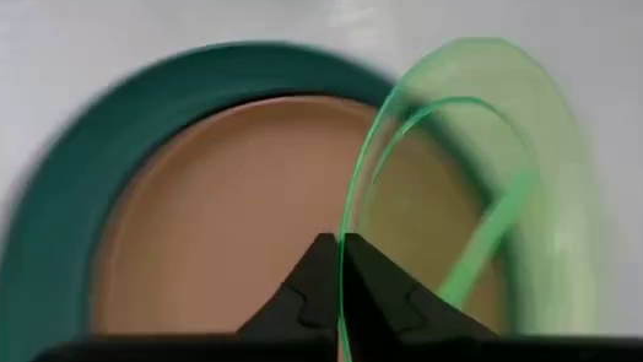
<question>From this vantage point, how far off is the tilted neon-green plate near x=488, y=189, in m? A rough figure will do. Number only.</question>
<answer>0.23</answer>
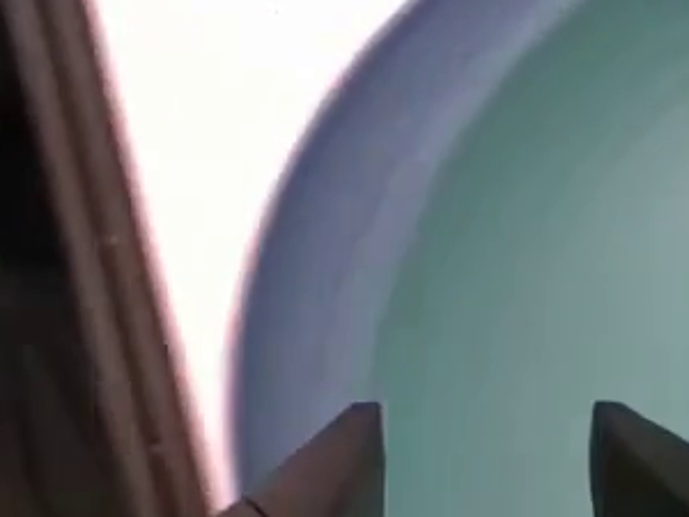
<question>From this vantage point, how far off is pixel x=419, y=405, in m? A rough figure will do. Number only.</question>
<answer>0.19</answer>
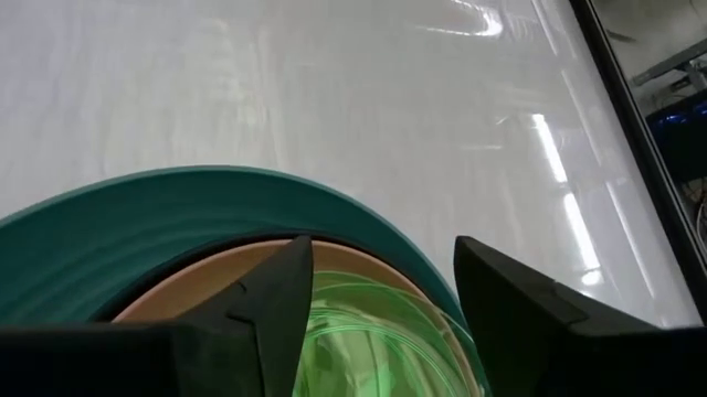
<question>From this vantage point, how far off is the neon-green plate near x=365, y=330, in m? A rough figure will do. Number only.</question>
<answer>0.18</answer>
